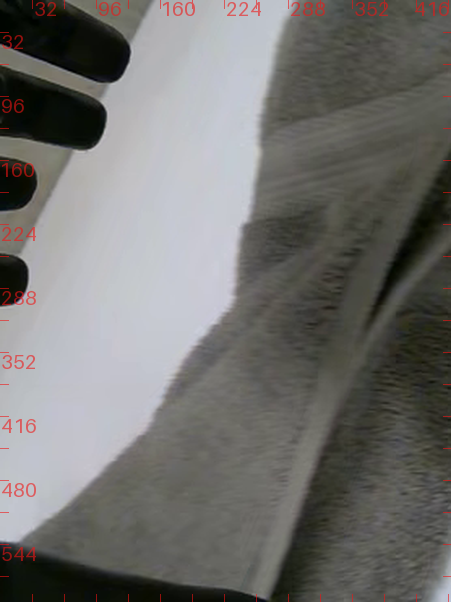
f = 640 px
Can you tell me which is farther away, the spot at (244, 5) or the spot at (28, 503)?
The spot at (28, 503)
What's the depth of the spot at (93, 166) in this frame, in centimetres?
64.1 cm
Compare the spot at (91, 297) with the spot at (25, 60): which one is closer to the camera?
The spot at (91, 297)
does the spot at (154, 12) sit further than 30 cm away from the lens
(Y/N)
Y
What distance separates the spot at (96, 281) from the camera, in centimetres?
56.1 cm
